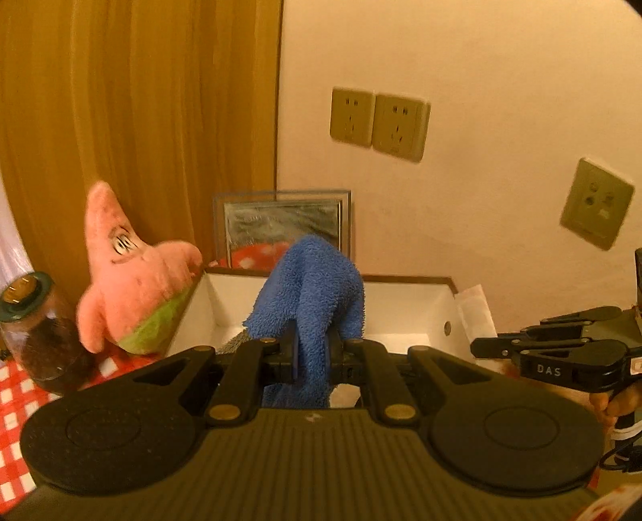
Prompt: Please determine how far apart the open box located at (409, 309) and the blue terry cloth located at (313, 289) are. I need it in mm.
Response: 327 millimetres

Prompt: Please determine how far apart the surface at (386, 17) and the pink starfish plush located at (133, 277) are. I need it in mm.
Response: 496 millimetres

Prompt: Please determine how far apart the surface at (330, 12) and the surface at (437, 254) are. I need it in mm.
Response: 429 millimetres

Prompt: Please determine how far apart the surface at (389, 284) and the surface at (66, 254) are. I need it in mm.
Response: 476 millimetres

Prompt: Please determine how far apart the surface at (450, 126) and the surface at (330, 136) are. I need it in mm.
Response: 211 millimetres

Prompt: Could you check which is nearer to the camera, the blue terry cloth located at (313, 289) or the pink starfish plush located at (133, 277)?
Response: the blue terry cloth

